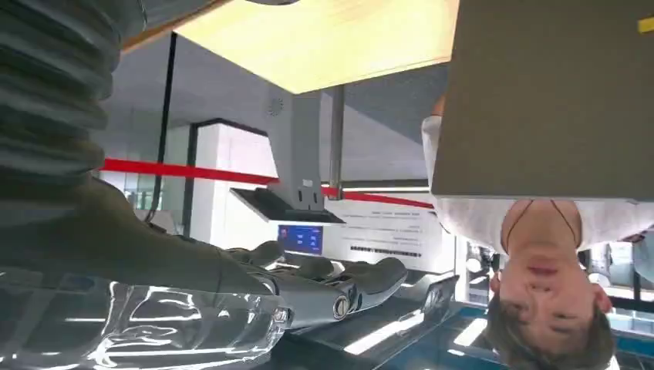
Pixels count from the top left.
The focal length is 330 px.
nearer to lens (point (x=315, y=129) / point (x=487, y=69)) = point (x=487, y=69)
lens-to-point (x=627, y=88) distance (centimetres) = 24.2
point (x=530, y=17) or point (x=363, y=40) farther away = point (x=363, y=40)
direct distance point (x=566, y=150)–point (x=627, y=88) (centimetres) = 6.2
